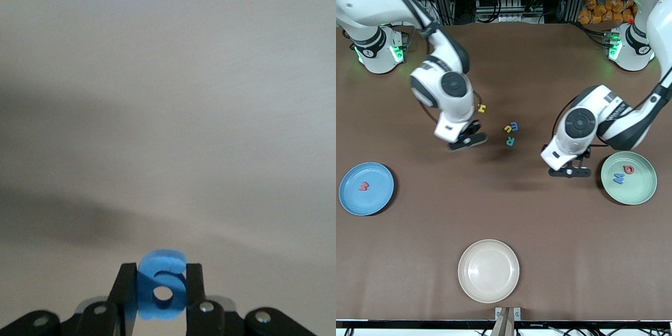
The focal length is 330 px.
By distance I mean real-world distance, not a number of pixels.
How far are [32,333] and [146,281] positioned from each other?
0.053m

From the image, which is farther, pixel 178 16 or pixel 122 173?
pixel 122 173

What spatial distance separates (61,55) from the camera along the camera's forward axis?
0.674 ft

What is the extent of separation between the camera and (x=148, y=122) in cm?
21.7

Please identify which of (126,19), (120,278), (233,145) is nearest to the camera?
(120,278)

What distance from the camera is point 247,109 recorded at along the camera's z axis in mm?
217

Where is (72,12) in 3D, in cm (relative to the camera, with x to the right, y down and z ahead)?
(-5.8, -9.5, 20.0)

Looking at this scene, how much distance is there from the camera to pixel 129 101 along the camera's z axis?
21.3 cm

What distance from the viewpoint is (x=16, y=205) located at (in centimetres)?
22.5

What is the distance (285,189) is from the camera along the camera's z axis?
0.757ft

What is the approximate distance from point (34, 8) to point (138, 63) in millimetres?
69

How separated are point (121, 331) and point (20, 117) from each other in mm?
149

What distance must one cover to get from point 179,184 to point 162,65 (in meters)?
0.080

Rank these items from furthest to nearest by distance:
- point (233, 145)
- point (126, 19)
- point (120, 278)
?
point (233, 145) > point (126, 19) > point (120, 278)

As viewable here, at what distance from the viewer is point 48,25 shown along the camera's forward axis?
201mm

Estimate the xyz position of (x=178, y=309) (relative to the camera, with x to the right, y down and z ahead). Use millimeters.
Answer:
(5, 63, 148)

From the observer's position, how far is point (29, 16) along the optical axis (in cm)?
20.0

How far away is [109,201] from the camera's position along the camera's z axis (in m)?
0.228

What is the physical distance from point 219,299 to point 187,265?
4.26 inches

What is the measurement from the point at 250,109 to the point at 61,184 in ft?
0.449

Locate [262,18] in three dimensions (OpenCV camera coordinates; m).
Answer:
(0.061, -0.096, 0.205)

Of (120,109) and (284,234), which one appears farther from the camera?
(284,234)
